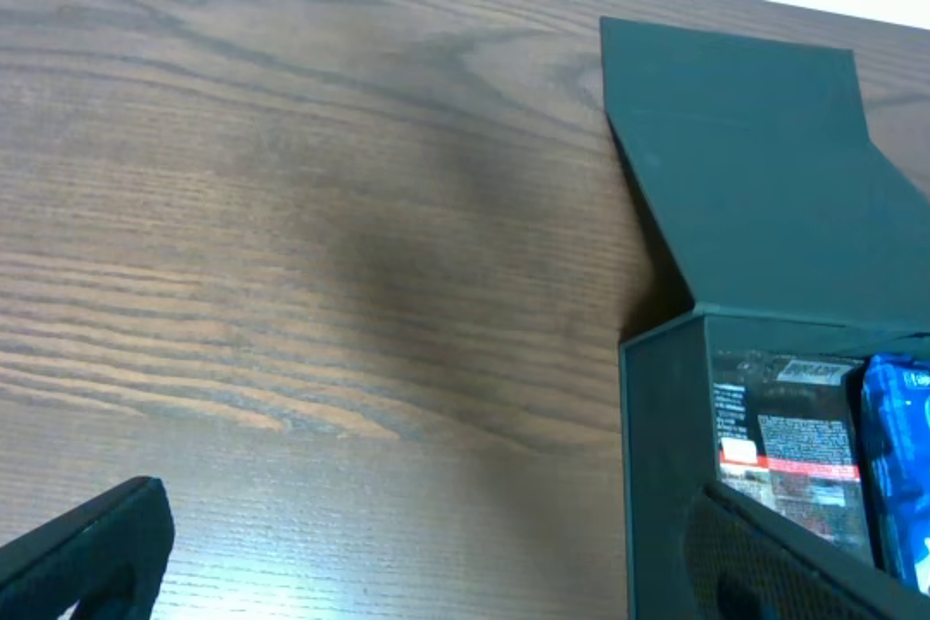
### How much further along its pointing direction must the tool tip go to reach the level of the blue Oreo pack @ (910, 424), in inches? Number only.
6.9

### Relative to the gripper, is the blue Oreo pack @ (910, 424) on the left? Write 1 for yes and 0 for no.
0

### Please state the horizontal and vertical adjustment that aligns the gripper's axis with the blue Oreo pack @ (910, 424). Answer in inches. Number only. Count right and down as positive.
10.5, 4.6

